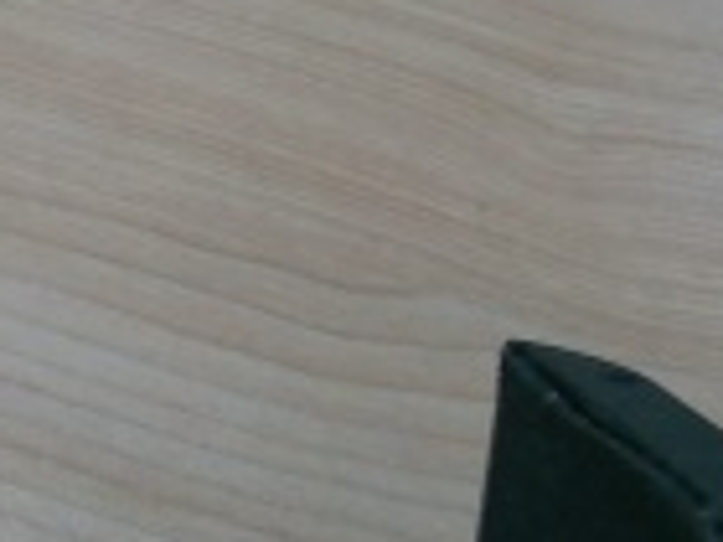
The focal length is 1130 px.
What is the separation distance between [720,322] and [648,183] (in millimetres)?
31

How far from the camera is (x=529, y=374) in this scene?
0.099 m

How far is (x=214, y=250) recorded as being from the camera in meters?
0.189

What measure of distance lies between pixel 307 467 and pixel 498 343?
0.039 metres

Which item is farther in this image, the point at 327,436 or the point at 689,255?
the point at 689,255

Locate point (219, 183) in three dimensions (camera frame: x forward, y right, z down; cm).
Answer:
(20.0, -2.5, -1.6)

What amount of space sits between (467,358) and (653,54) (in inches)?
3.44

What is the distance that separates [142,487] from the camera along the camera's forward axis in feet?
0.517

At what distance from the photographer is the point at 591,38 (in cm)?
24.0

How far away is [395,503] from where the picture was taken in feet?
0.534

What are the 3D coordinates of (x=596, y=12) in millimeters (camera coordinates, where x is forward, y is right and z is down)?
(245, 44, -51)

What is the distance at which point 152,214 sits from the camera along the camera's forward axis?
19.3cm

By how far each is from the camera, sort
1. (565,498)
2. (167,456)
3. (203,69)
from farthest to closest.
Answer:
(203,69) > (167,456) > (565,498)

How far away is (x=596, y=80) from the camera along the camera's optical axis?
0.231 meters

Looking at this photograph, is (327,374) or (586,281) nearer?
(327,374)

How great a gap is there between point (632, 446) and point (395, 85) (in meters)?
0.146

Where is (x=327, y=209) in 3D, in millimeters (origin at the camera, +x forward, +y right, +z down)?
(199, -7, -11)

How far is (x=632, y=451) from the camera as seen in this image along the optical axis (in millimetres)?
86

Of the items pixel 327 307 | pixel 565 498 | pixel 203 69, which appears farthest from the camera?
pixel 203 69

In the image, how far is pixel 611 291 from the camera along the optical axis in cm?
19.5

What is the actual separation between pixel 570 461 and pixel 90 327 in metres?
0.102
